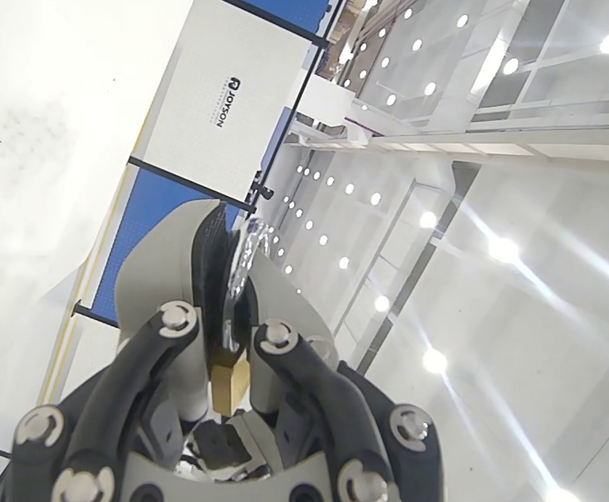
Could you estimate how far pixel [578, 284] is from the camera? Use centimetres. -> 688.7
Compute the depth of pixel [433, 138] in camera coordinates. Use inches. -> 318.9
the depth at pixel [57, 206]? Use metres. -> 0.386
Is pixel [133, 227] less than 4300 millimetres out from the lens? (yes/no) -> Yes
